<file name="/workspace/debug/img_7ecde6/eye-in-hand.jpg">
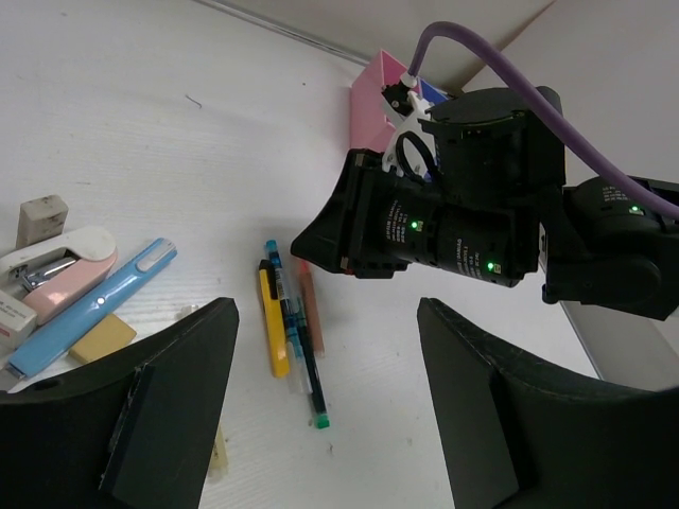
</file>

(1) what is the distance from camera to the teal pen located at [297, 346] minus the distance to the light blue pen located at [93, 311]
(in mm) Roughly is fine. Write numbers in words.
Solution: eighty-seven millimetres
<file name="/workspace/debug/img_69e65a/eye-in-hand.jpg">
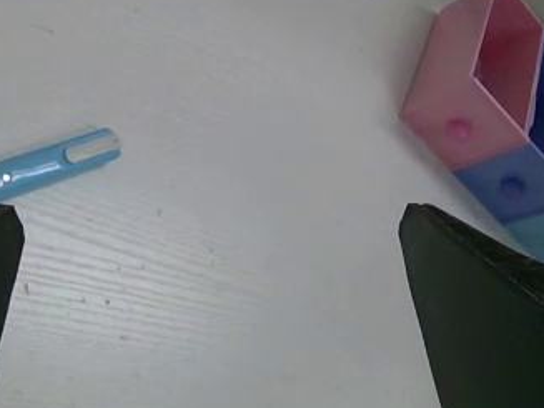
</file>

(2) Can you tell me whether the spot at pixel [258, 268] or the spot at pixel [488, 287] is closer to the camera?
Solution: the spot at pixel [488, 287]
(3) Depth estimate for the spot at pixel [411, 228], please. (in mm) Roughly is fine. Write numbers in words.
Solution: one hundred forty-four millimetres
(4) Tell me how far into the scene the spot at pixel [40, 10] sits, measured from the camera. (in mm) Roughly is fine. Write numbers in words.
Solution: three hundred sixty millimetres
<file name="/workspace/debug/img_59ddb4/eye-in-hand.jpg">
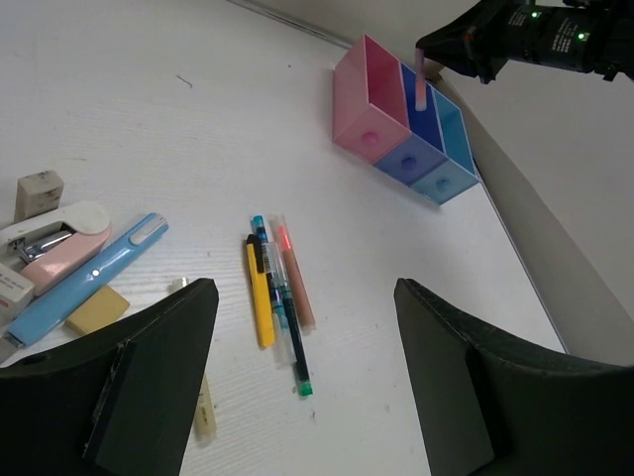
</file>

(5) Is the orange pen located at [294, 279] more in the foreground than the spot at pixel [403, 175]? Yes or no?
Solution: yes
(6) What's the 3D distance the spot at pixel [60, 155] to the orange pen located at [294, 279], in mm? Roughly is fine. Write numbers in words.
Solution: two hundred fifteen millimetres
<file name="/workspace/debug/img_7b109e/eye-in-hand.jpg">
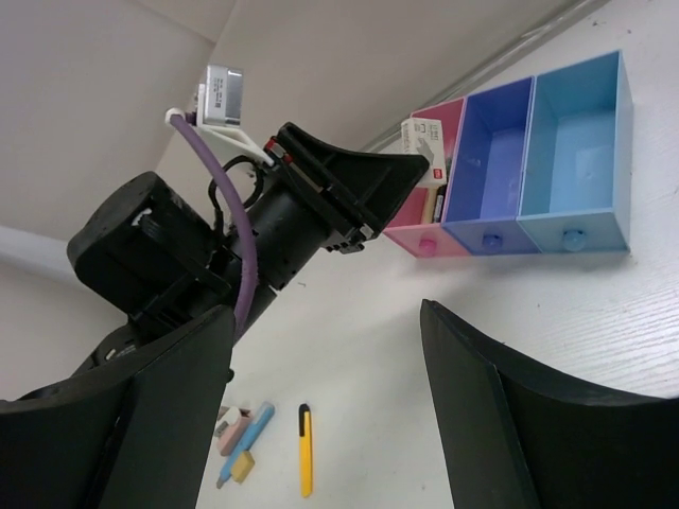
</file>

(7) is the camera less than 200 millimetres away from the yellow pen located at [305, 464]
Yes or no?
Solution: no
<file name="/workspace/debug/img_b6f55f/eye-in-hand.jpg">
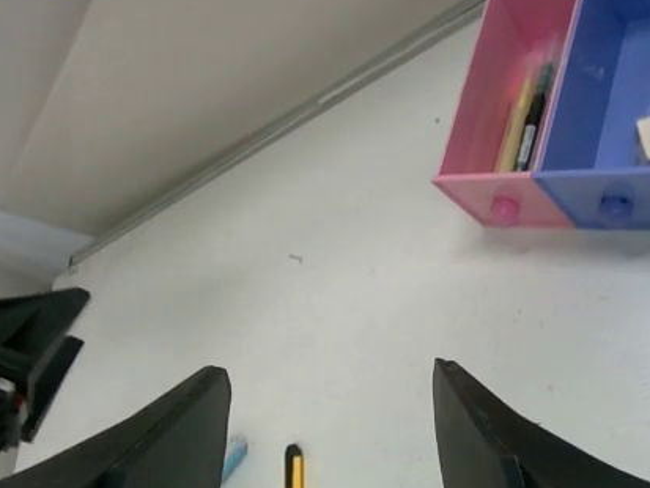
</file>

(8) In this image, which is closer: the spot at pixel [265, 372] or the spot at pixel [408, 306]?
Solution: the spot at pixel [408, 306]
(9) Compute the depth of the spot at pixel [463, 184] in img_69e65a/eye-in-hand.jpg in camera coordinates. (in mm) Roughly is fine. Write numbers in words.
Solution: five hundred eighty-four millimetres
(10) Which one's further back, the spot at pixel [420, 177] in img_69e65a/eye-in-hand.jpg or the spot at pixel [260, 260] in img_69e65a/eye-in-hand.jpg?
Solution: the spot at pixel [420, 177] in img_69e65a/eye-in-hand.jpg
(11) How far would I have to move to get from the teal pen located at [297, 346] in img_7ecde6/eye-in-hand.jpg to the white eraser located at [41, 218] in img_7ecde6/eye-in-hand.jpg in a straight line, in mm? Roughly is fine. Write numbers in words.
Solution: two hundred two millimetres
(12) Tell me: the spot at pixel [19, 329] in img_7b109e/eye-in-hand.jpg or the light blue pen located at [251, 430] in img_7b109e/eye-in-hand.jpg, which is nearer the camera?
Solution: the light blue pen located at [251, 430] in img_7b109e/eye-in-hand.jpg
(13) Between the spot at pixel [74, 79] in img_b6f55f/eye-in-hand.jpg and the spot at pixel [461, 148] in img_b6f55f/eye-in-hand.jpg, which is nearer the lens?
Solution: the spot at pixel [461, 148] in img_b6f55f/eye-in-hand.jpg
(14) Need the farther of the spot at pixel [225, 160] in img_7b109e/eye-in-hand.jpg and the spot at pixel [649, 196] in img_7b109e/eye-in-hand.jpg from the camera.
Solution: the spot at pixel [649, 196] in img_7b109e/eye-in-hand.jpg
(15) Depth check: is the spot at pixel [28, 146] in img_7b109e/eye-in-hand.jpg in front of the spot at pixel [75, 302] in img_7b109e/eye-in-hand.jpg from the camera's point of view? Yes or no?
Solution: yes
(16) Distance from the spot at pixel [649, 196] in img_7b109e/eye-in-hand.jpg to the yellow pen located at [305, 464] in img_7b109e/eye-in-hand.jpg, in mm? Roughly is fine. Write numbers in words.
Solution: four hundred fifty millimetres
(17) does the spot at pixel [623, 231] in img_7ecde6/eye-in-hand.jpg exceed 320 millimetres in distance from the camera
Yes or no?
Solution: no
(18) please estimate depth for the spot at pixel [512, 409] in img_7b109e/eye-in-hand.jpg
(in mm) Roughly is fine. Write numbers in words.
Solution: seventy millimetres
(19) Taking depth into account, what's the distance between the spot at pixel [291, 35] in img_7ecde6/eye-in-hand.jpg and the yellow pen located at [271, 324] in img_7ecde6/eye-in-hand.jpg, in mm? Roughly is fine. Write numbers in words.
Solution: four hundred fifty millimetres
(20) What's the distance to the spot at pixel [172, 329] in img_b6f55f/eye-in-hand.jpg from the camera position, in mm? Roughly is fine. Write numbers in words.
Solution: six hundred ninety-two millimetres
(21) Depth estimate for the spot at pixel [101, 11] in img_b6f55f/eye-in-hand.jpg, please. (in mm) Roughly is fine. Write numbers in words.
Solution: six hundred twenty-three millimetres
